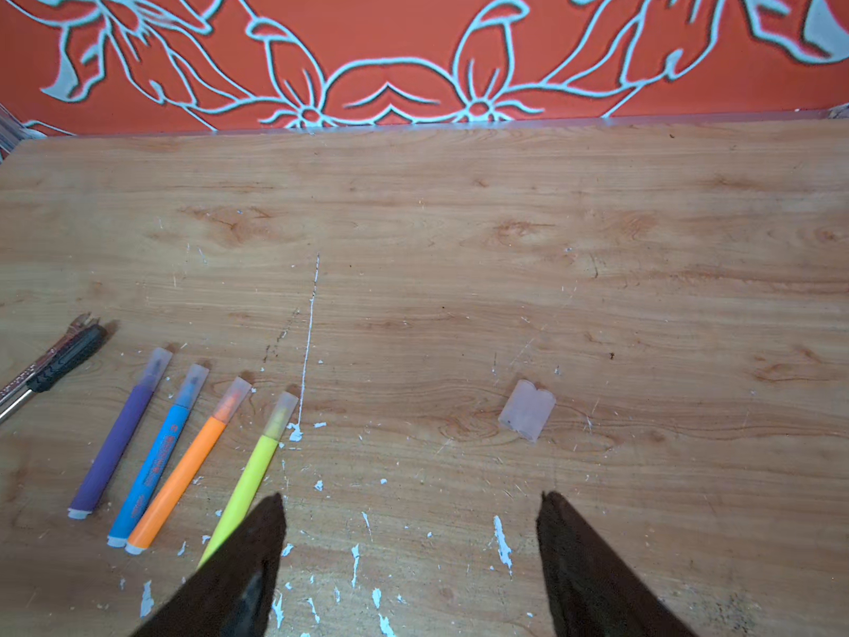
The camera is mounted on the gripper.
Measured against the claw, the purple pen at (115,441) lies left.
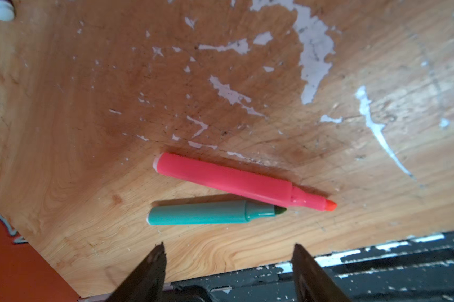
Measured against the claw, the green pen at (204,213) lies left.
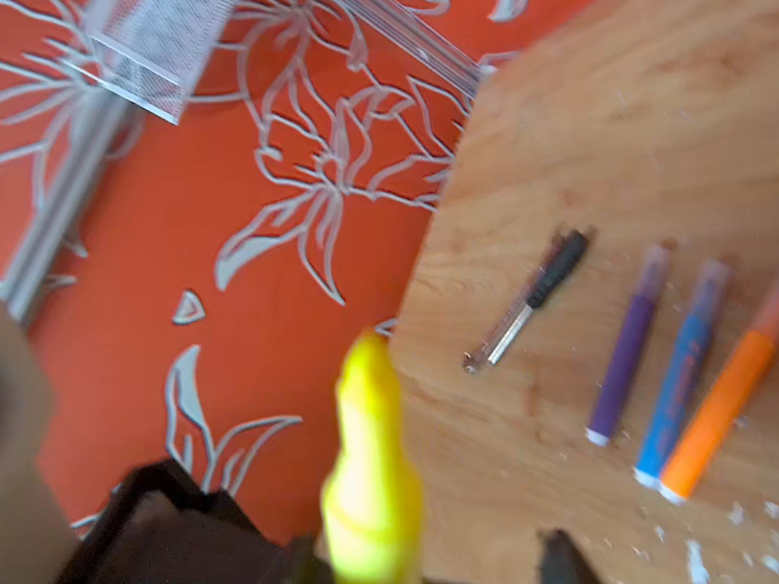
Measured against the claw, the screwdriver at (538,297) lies right.
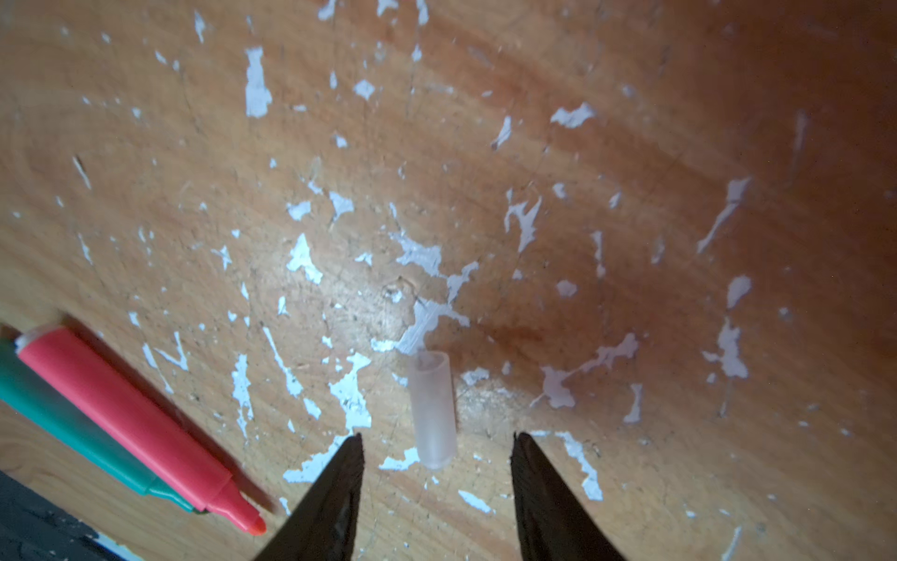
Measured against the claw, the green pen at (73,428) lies left.
